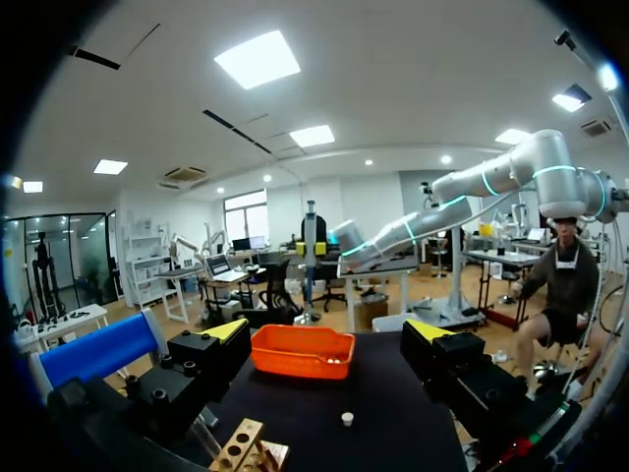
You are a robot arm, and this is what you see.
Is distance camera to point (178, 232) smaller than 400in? yes
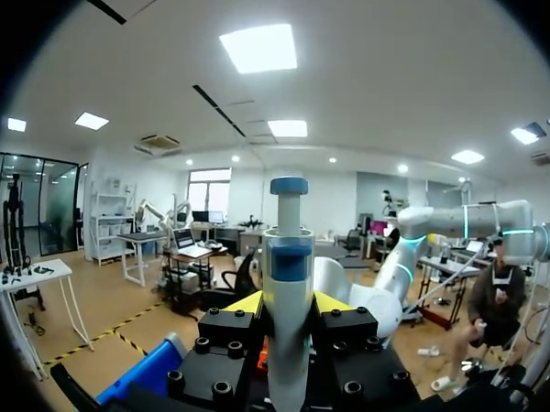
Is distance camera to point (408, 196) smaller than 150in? no
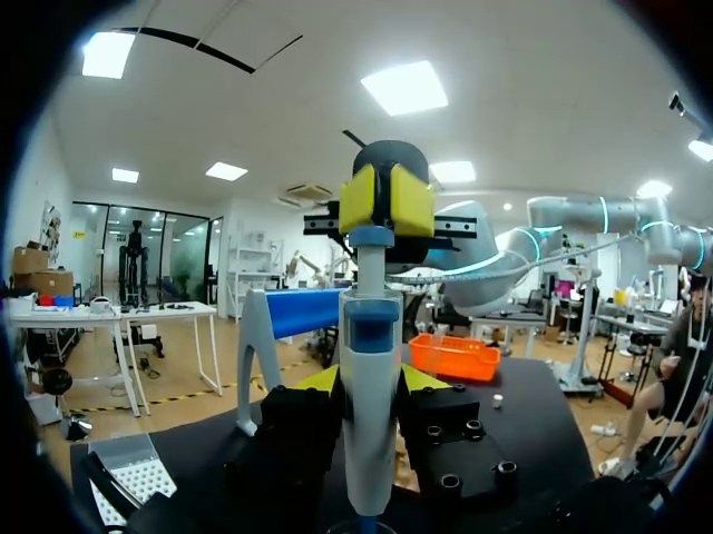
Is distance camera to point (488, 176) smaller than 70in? no
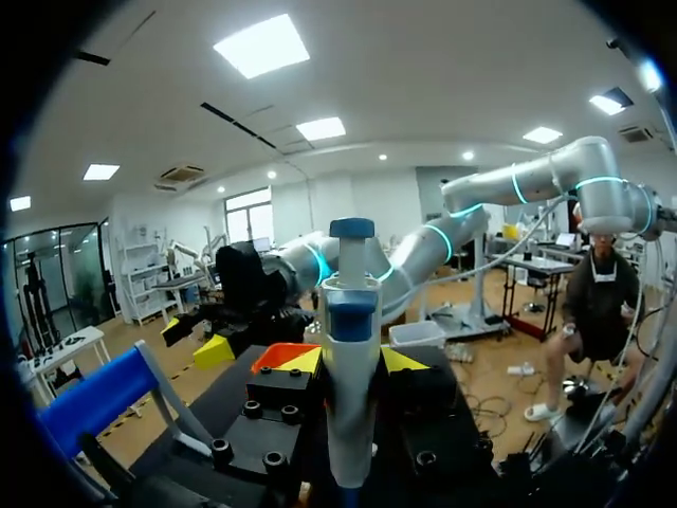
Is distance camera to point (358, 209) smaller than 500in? yes
